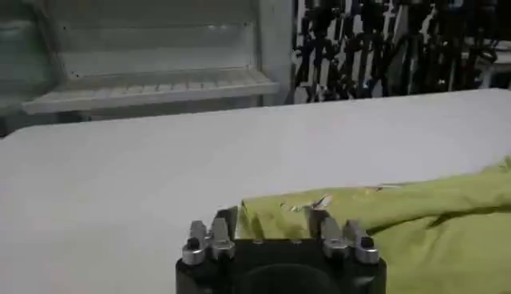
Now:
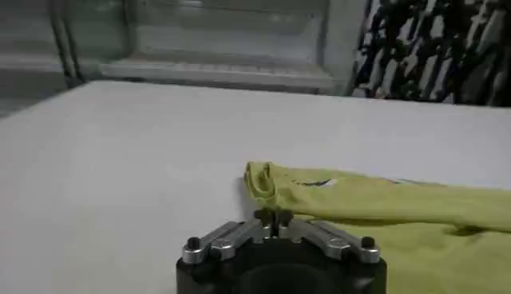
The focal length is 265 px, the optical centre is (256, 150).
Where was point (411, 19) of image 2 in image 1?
[334, 20]
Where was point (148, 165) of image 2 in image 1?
[99, 222]
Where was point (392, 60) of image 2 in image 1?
[324, 59]
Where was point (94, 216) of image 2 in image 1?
out of view
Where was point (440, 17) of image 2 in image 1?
[358, 16]
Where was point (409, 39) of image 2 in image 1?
[336, 39]
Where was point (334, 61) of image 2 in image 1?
[273, 67]
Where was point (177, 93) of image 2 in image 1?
[119, 129]
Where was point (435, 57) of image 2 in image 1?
[360, 51]
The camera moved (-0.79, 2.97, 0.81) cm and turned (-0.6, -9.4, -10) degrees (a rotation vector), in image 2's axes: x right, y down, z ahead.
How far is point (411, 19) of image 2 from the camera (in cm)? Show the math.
In image 1: (334, 20)
Lens distortion: small
Without the rotation = (334, 20) rotated by (0.6, 9.4, 10) degrees = (409, 28)
Disparity in y = 28 − 19 = 9 px, too small to triangulate
Depth ≈ 99.5 cm
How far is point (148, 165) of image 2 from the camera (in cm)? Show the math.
In image 1: (99, 222)
Lens distortion: small
Without the rotation = (99, 222) rotated by (0.6, 9.4, 10) degrees = (144, 191)
Disparity in y = 191 − 165 = 26 px
Pixels from centre = 191 − 150 = 41 px
Depth = (focal length × move down − pixels from centre × move ahead) ÷ disparity = (265 × 2.97 − 41 × 0.81) ÷ 26 = (787.05 − 33.21) ÷ 26 = 753.84 ÷ 26 = 29.0 cm
